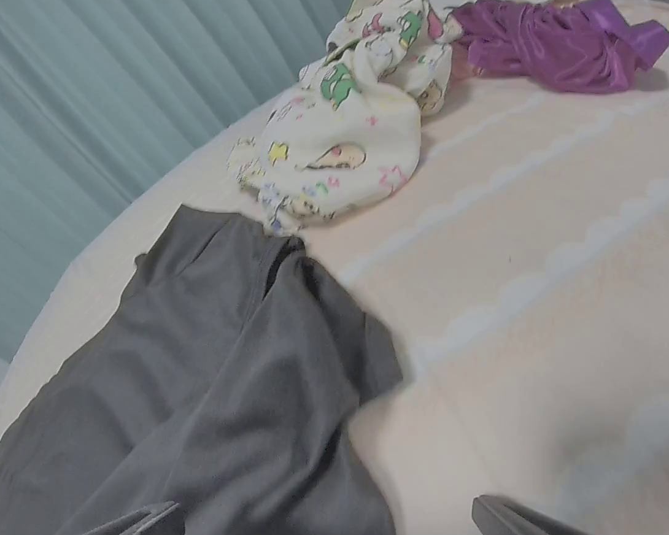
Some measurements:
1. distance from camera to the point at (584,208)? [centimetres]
roughly 14.7 centimetres
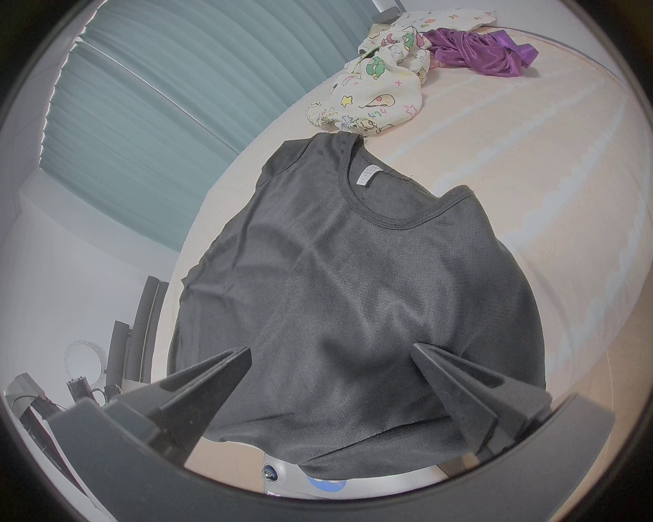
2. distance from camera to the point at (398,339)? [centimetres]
roughly 9.6 centimetres
